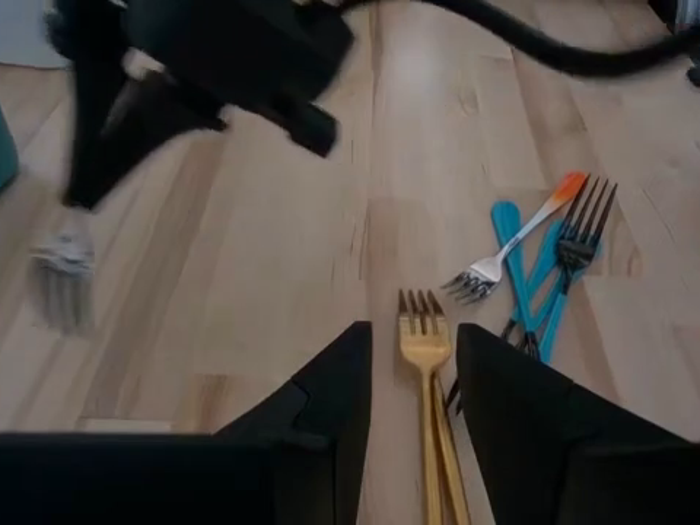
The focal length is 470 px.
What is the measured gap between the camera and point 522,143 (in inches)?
14.86

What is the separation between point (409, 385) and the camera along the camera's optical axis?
248 mm

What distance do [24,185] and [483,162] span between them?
32.9 centimetres

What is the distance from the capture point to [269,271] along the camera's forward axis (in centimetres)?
29.3

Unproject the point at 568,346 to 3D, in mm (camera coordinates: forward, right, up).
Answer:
(264, 126, -48)

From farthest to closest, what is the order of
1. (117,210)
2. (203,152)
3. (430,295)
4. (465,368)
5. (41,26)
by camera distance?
1. (41,26)
2. (203,152)
3. (117,210)
4. (430,295)
5. (465,368)

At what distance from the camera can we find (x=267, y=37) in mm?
154

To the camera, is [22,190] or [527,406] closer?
[527,406]

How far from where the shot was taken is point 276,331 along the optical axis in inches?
10.54

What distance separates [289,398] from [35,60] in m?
0.470

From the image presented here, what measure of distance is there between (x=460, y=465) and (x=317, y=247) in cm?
15.5

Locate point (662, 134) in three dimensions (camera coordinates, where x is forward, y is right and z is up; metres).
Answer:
(0.392, 0.271, 0.111)

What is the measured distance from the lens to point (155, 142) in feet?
0.696

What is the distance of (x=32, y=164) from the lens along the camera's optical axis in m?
0.349

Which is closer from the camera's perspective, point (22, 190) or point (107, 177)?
point (107, 177)

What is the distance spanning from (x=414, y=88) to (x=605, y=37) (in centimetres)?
25.0

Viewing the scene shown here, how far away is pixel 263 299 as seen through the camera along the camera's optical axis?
281mm

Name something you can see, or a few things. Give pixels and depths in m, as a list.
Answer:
- gold-coloured fork (429, 382): 0.244 m
